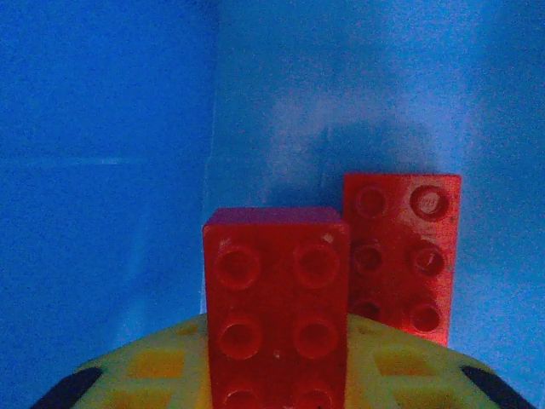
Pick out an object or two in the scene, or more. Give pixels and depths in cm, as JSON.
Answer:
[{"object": "red brick", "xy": [278, 306], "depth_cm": 7.1}]

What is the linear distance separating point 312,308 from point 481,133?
0.079 meters

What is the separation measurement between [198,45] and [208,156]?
37 millimetres

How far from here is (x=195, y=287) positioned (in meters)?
0.128

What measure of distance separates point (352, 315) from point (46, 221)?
7.2cm

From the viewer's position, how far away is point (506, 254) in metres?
0.107

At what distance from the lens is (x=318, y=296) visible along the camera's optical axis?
0.071m

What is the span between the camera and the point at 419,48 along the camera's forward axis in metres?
0.103

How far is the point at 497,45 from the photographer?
97 mm

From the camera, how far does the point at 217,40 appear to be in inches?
4.52

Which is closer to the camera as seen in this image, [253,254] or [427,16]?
[253,254]

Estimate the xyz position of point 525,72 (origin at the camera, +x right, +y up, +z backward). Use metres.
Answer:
(0.075, 0.040, -0.098)

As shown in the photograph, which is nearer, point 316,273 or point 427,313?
point 316,273

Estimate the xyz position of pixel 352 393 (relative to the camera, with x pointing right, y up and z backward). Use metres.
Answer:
(0.015, -0.036, -0.064)

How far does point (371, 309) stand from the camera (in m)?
0.097

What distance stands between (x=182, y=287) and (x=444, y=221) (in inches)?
3.40

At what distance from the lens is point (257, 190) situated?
12.1 centimetres
